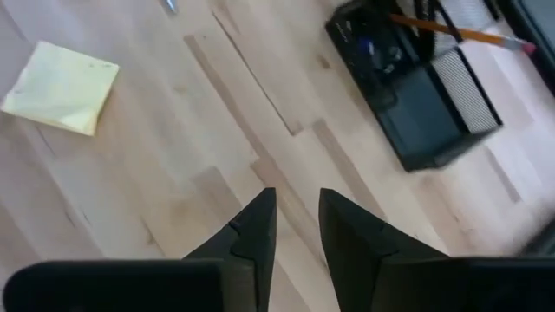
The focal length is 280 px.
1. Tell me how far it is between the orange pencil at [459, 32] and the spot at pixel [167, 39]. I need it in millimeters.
305
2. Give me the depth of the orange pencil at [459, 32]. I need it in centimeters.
28.9
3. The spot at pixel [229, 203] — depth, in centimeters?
29.3
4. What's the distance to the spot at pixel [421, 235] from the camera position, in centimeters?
33.3
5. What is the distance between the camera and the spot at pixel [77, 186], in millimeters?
267
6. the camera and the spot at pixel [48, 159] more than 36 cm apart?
no
